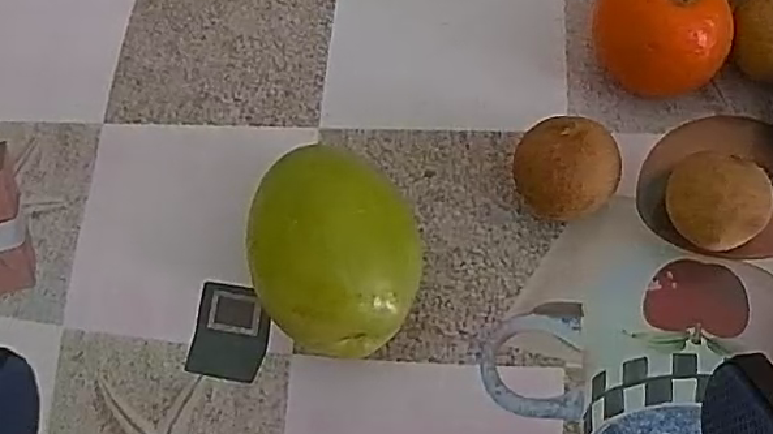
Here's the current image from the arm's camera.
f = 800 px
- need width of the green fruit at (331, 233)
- 45 millimeters
